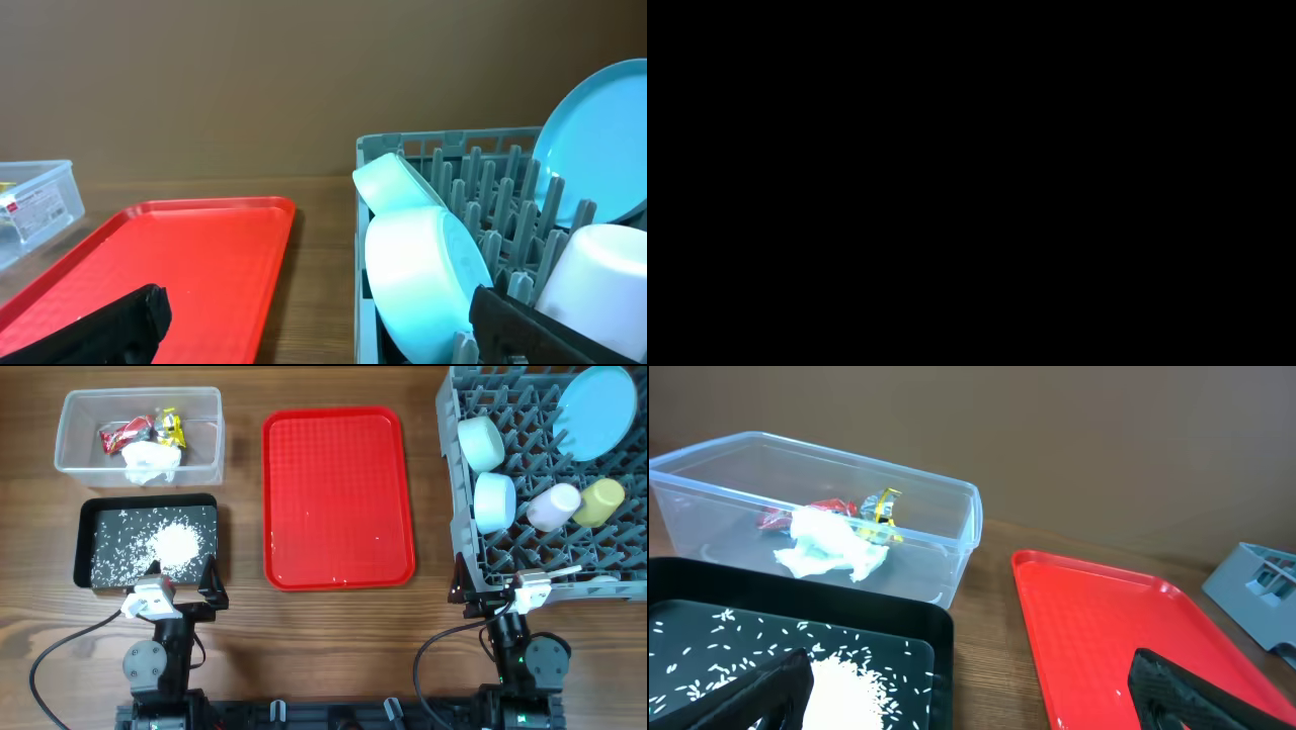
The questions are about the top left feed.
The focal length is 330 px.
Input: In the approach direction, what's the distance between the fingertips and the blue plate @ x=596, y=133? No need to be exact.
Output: 300 mm.
